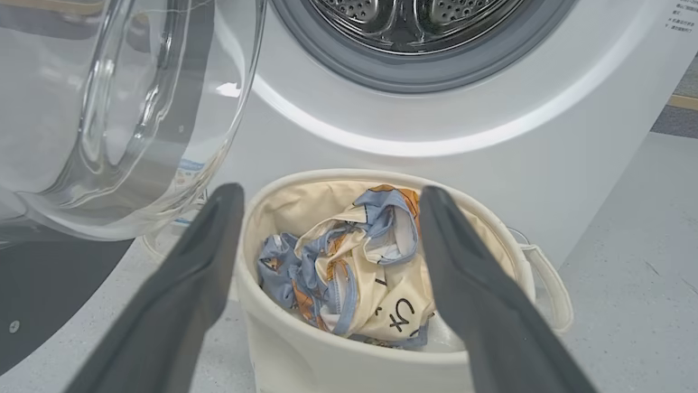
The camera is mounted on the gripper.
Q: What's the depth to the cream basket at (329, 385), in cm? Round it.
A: around 46 centimetres
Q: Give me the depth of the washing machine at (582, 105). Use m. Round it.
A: around 0.48 metres
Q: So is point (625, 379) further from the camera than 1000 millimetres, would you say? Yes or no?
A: no
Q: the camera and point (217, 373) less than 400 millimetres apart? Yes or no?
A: no
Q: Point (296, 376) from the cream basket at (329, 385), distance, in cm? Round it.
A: around 3 centimetres
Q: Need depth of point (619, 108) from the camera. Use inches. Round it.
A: around 19 inches
